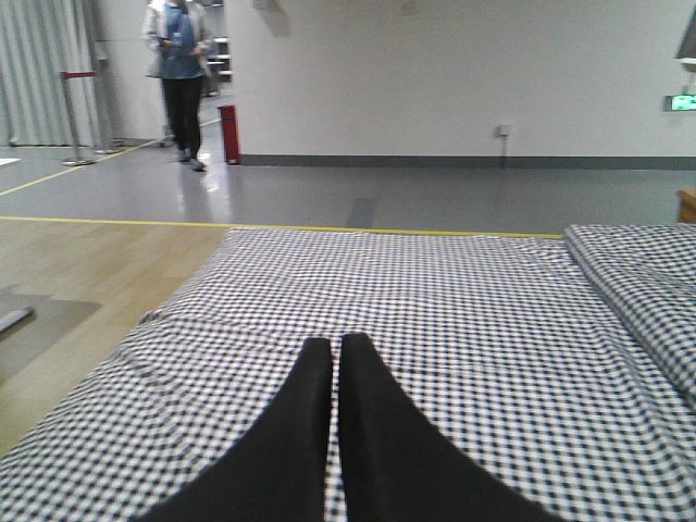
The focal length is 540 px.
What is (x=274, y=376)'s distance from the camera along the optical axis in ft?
3.05

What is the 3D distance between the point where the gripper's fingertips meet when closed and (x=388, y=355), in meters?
0.90

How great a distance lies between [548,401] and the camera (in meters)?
0.86

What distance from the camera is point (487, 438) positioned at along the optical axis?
2.560ft

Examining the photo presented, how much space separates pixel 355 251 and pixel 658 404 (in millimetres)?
834

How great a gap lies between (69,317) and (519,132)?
3.72 metres

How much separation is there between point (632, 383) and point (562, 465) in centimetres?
24.8

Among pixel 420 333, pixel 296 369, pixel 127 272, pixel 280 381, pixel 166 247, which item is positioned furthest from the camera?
pixel 166 247

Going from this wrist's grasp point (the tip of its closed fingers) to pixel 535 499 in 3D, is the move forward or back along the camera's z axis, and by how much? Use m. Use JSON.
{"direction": "forward", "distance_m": 0.556}

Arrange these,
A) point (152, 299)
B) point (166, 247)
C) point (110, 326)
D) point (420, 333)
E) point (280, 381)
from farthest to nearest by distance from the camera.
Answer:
point (166, 247)
point (152, 299)
point (110, 326)
point (420, 333)
point (280, 381)

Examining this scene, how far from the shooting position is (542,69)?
14.315ft

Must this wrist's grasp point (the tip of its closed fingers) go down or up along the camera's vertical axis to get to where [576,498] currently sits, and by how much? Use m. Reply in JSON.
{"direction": "down", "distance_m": 0.294}

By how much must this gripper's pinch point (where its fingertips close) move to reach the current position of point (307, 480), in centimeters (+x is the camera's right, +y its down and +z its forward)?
(-0.4, 0.0, -5.4)

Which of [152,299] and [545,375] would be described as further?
[152,299]

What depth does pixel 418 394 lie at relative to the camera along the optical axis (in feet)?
2.89

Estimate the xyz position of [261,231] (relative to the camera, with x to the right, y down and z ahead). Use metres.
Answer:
(-0.232, -0.022, 1.689)

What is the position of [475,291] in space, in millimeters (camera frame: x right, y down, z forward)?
(322, 124, 1242)

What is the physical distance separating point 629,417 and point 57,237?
3.25m

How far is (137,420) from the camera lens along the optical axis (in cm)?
82.8

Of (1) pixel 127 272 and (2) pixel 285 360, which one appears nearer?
(2) pixel 285 360

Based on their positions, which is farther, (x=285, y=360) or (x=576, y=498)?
(x=285, y=360)

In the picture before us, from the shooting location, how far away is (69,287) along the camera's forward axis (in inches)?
100.80

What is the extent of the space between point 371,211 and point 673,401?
2805 mm

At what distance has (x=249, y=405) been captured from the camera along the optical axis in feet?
2.80

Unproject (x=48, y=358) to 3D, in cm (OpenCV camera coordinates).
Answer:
(-104.2, 43.7, 197.5)

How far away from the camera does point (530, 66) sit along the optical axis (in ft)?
14.35

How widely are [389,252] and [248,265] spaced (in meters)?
0.39
